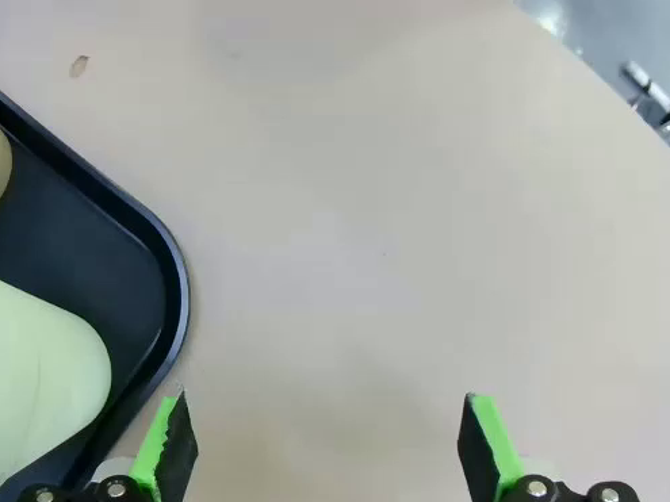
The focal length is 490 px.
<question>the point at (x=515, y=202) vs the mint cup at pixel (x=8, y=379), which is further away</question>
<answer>the point at (x=515, y=202)</answer>
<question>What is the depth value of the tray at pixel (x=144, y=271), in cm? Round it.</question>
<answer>24 cm</answer>
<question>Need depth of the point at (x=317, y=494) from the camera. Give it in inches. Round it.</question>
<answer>9 in</answer>
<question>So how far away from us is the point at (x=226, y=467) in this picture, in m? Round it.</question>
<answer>0.23 m</answer>
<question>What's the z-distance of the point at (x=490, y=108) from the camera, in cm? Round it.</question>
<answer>30 cm</answer>
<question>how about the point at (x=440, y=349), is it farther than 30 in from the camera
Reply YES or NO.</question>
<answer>NO</answer>
